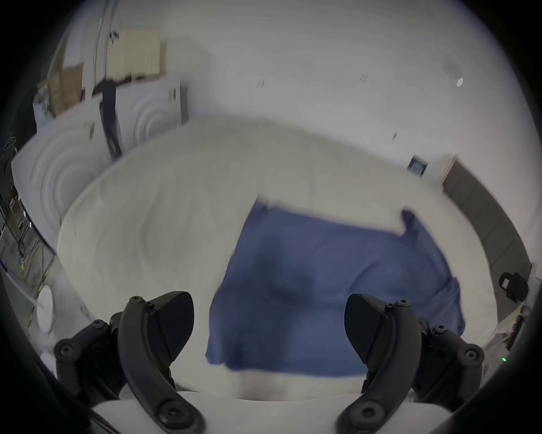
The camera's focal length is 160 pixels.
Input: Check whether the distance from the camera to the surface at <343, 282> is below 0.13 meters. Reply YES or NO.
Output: NO.
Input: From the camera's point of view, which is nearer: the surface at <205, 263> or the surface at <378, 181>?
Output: The nearer one is the surface at <205, 263>.
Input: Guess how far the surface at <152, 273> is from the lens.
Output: It's roughly 0.228 meters from the lens.
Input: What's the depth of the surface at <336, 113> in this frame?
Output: Estimated at 0.855 meters.
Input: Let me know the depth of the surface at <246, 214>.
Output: It's about 0.355 meters away.
